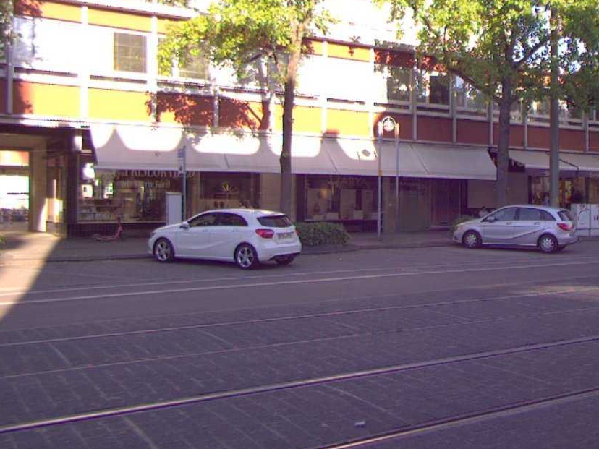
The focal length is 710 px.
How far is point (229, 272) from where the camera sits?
1597 cm

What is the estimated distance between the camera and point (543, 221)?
2298cm

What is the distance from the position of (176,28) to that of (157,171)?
7.45m

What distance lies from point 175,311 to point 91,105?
17612 millimetres

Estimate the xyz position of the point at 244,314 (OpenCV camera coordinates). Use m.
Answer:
(-0.64, 1.06, 9.01)

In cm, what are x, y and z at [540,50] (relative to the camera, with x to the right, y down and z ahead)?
(996, -696, 2818)

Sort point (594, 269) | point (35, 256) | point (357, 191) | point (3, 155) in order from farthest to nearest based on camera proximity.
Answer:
point (3, 155), point (357, 191), point (35, 256), point (594, 269)

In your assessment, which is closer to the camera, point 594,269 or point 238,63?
point 594,269

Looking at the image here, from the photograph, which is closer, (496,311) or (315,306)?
(496,311)

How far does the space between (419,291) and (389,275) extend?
145 inches

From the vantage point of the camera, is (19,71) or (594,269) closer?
(594,269)

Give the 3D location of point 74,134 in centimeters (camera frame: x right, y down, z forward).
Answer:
(-758, -300, 2605)

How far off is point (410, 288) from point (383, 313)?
9.21 ft

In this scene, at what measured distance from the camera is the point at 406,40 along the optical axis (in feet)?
99.6

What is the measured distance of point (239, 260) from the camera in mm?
18227

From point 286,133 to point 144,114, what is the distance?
212 inches

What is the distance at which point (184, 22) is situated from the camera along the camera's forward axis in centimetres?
2249

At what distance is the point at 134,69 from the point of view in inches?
1027

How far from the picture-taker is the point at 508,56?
27.7 meters

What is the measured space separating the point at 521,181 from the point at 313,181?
1120 cm

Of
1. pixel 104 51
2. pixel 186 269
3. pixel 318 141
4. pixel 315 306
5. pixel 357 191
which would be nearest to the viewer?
pixel 315 306

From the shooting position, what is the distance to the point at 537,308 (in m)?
8.97

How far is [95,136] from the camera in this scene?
994 inches
